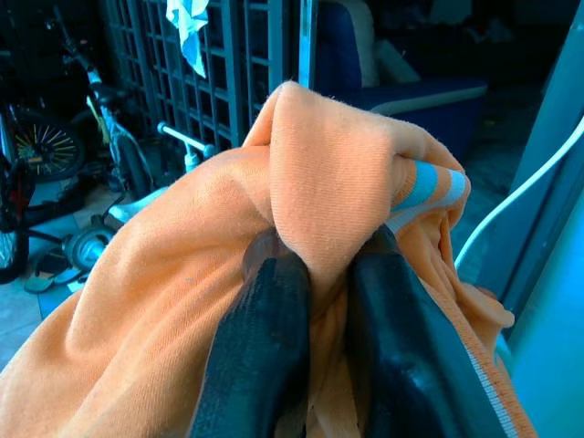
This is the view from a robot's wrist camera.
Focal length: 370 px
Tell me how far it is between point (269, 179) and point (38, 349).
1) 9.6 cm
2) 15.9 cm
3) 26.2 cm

1) 9.6 cm

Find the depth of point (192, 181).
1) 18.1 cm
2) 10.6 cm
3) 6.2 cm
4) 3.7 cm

2) 10.6 cm

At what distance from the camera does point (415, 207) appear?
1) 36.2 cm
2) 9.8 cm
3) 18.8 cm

2) 9.8 cm

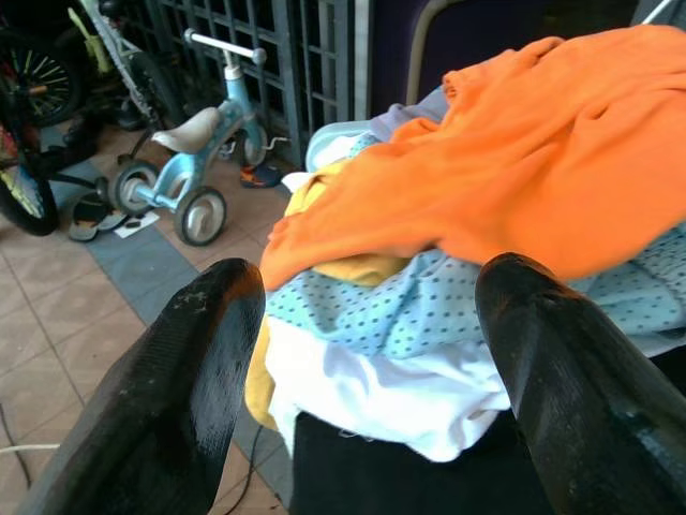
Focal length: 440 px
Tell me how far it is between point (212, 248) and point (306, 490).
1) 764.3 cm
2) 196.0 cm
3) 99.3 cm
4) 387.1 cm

3) 99.3 cm

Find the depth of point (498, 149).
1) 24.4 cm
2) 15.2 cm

1) 24.4 cm

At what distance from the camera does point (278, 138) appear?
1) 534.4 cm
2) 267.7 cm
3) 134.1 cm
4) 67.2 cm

3) 134.1 cm

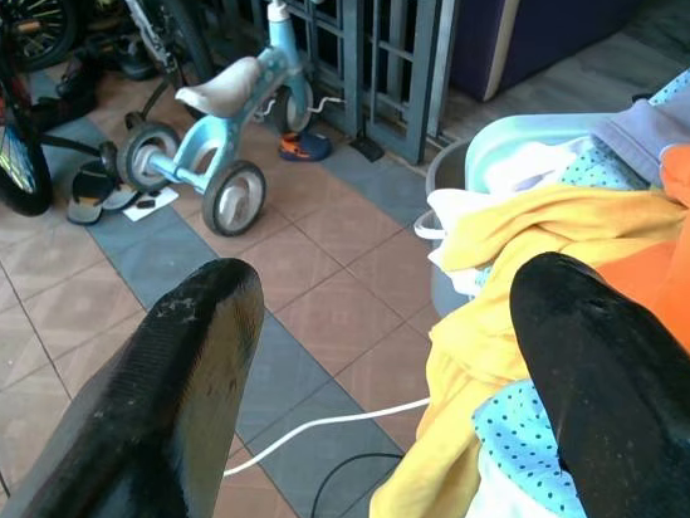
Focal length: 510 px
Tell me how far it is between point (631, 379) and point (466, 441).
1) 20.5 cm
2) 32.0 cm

1) 20.5 cm

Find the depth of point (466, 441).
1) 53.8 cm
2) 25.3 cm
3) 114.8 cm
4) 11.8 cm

2) 25.3 cm

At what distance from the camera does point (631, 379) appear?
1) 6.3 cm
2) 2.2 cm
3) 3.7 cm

1) 6.3 cm

